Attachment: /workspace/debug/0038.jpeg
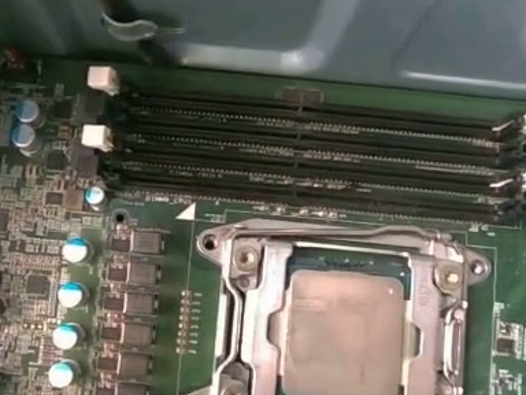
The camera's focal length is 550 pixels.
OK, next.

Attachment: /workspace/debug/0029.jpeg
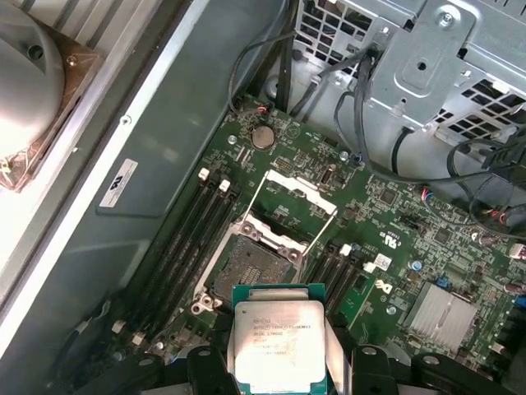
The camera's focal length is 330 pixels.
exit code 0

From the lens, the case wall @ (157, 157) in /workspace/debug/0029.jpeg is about 213mm away.
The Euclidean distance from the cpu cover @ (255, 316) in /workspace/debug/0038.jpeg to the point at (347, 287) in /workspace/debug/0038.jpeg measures 32mm.
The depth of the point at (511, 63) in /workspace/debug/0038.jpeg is 191mm.
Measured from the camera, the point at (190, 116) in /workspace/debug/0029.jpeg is 228mm away.
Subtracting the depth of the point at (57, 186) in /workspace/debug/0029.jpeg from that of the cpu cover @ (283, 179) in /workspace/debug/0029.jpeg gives 149mm.
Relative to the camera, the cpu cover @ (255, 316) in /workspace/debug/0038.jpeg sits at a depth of 179mm.
